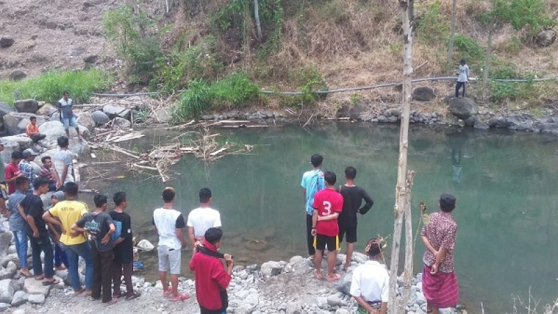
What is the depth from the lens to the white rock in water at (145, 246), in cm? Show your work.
Edge pixels: (137, 243), (154, 248)
Physical span across the line of sight ≈ 32.5 cm
Apparent span = √((154 - 137)² + (248 - 243)²) = 18 px
Focal length ≈ 510 px
Depth = focal length · physical span / apparent span = 510 · 32.5 / 18 = 920.8 cm
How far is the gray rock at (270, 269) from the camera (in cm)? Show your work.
Edge pixels: (260, 266), (283, 266)
Physical span across the line of sight ≈ 35.5 cm
Apparent span = 283 - 260 = 23 px
Depth = focal length · physical span / apparent span = 510 · 35.5 / 23 = 787.2 cm
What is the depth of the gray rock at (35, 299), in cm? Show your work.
Edge pixels: (27, 299), (45, 299)
Physical span across the line of sight ≈ 24.0 cm
Apparent span = 45 - 27 = 18 px
Depth = focal length · physical span / apparent span = 510 · 24.0 / 18 = 680.0 cm
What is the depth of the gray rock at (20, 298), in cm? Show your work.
Edge pixels: (11, 299), (27, 299)
Physical span across the line of sight ≈ 21.2 cm
Apparent span = 27 - 11 = 16 px
Depth = focal length · physical span / apparent span = 510 · 21.2 / 16 = 675.8 cm
